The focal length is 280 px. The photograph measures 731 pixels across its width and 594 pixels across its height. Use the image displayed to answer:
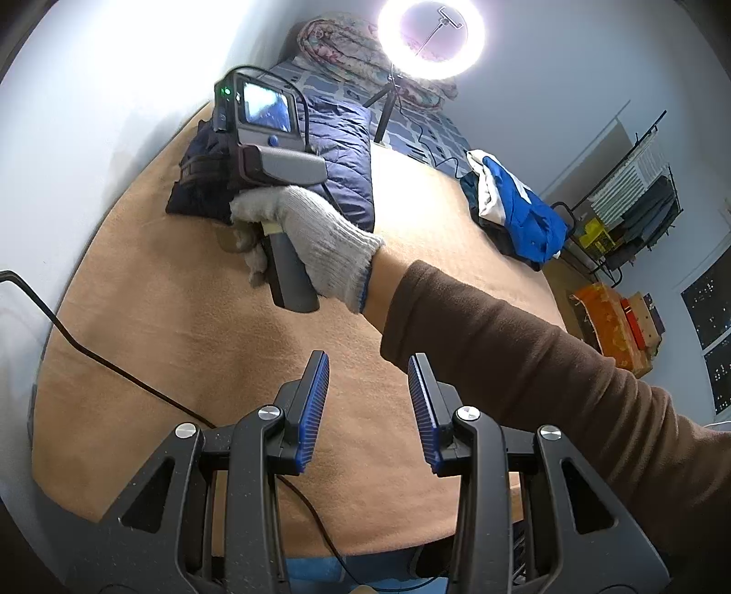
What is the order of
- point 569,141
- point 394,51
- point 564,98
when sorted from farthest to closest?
point 569,141 > point 564,98 > point 394,51

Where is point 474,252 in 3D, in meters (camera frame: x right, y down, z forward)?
(0.218, -0.080, 0.556)

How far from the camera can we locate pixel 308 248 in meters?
0.218

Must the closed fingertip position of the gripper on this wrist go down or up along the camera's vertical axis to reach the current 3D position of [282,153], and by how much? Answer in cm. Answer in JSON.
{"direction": "up", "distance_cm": 13.8}

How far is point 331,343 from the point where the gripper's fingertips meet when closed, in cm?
17.7

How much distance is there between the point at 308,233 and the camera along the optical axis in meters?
0.216

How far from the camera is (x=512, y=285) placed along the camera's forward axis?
1.872 ft

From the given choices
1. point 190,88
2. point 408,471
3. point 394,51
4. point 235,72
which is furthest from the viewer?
point 394,51

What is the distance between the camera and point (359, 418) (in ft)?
0.883

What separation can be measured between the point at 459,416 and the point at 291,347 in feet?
0.753

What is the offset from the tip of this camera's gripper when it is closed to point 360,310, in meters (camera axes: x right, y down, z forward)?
(-0.007, -0.019, 0.106)

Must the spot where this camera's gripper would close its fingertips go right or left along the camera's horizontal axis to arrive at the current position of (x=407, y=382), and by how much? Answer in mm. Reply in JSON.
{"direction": "right", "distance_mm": 44}

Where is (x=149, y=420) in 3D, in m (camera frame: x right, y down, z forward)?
(-0.192, 0.113, 0.171)

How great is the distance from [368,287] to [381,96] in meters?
0.616

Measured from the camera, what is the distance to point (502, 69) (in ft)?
3.925

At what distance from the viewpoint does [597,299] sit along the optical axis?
1.489m

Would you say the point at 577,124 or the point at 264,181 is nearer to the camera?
the point at 264,181

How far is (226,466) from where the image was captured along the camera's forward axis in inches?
2.53

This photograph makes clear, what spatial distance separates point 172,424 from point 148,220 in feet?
0.794

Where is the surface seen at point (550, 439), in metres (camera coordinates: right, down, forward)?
(0.053, 0.044, 0.062)

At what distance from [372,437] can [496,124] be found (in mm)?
2010

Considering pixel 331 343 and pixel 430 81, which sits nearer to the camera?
pixel 331 343

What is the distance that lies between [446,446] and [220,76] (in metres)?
0.735

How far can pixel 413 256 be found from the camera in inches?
17.53

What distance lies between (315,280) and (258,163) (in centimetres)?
10.4

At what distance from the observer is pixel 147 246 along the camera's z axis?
0.817 ft

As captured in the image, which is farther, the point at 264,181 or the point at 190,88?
the point at 190,88
